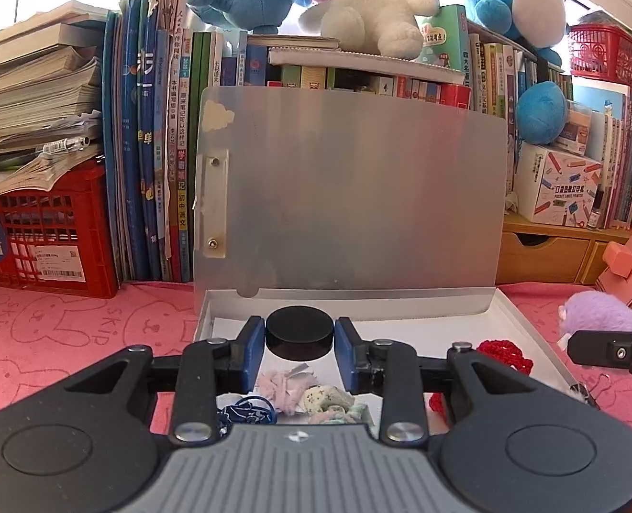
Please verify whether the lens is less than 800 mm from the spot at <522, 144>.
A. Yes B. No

A

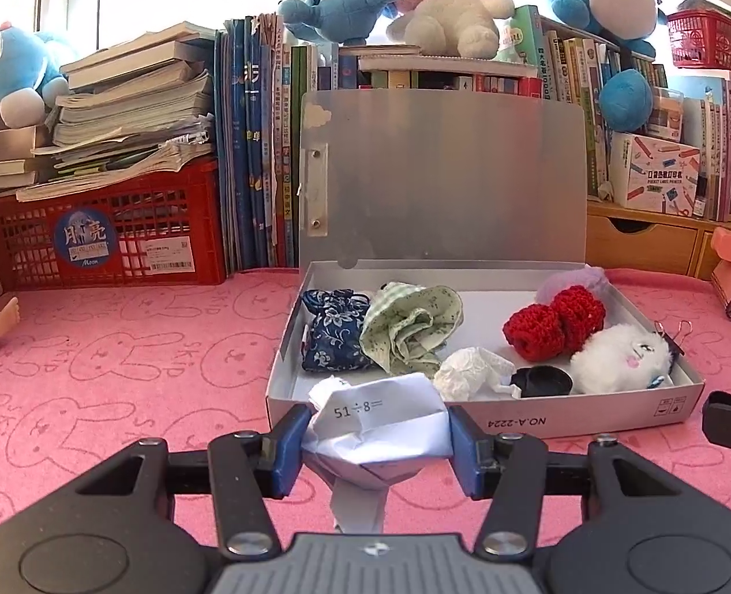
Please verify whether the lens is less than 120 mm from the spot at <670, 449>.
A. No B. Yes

A

